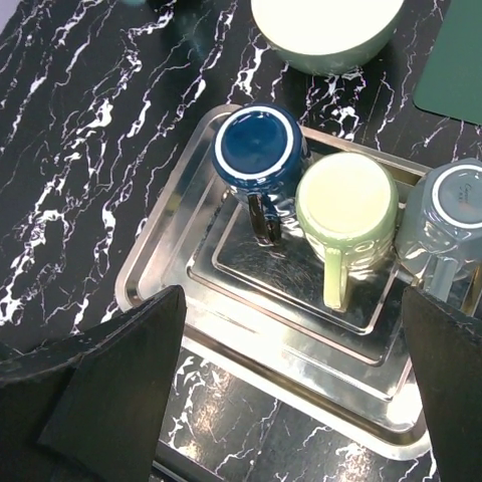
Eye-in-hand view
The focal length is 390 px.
1. Is the steel tray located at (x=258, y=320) to your left, gripper-wise?
A: No
B: Yes
B
2. Sideways distance, fingertips to the pale green mug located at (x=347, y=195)?
A: 1.6 inches left
B: 1.6 inches right
B
3. For the next grasp on the handle located at (x=334, y=258), shift left or shift right?
A: left
B: right
B
4. Would a 2.9 inches advance of the TCP along its approach vector fall short of the steel tray?
A: No
B: Yes
B
